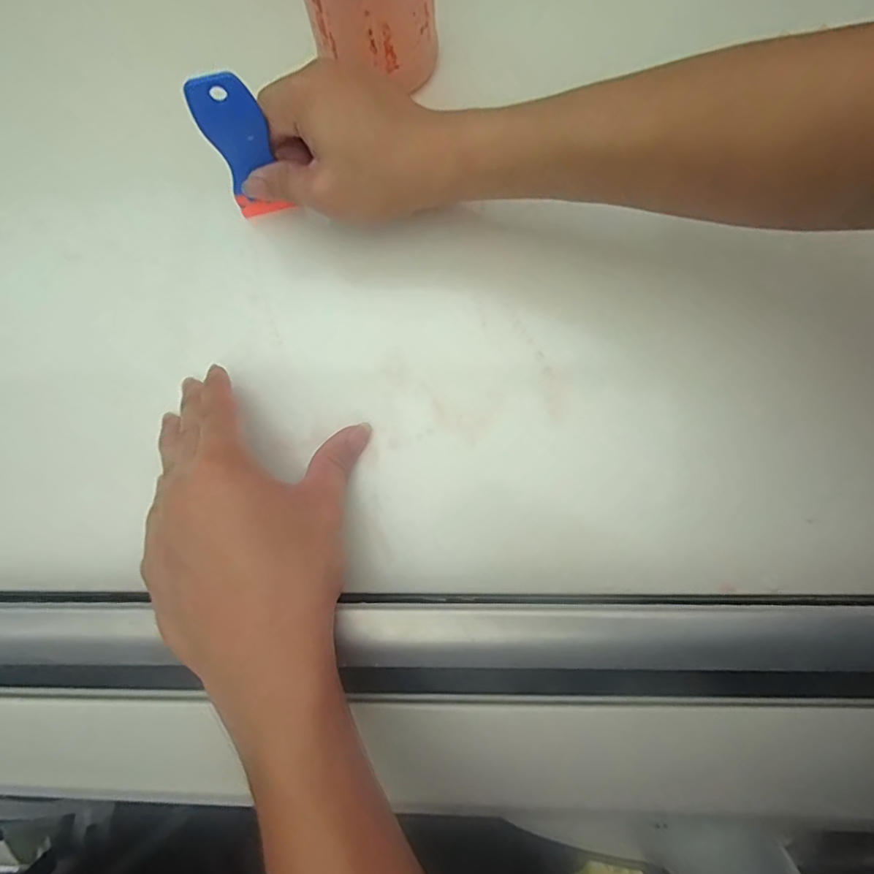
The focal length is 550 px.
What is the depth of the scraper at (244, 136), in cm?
32.7
